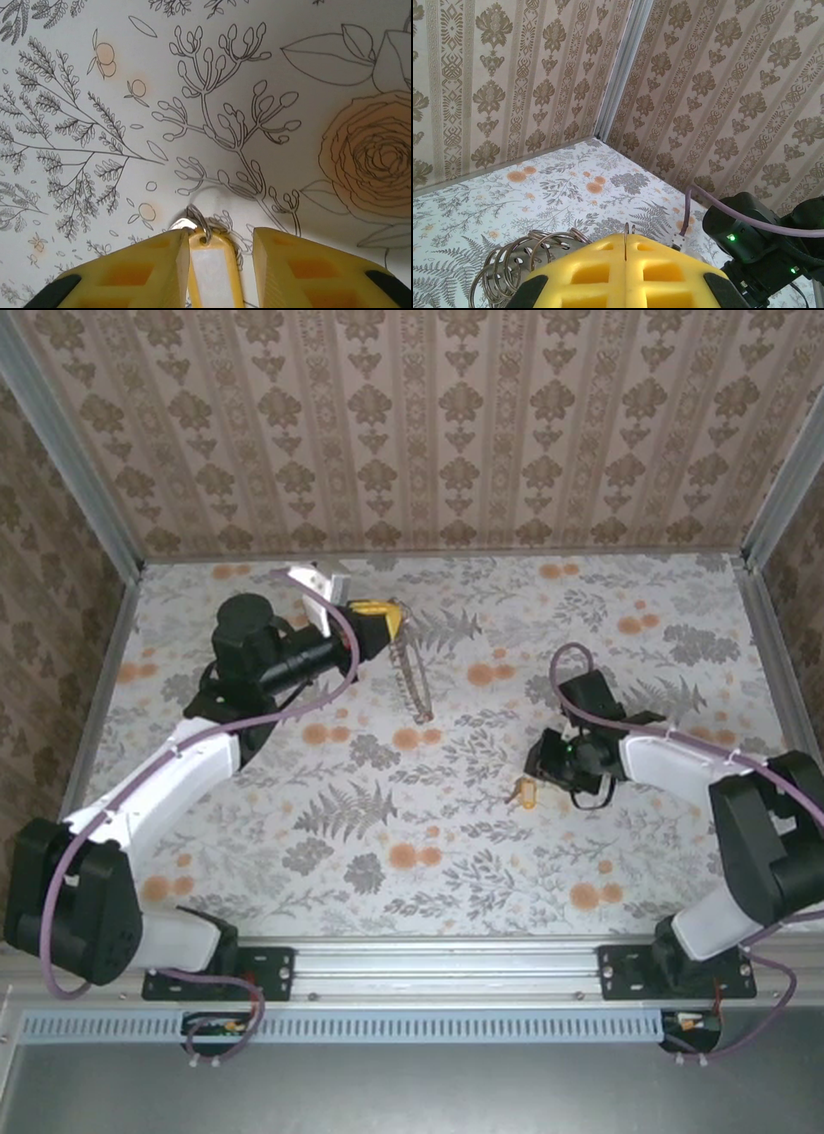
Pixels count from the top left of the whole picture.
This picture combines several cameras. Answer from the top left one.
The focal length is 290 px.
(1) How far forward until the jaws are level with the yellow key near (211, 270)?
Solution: 1.4 cm
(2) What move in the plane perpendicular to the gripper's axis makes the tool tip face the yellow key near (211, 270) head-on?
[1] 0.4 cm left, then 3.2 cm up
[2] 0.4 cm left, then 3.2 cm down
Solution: 2
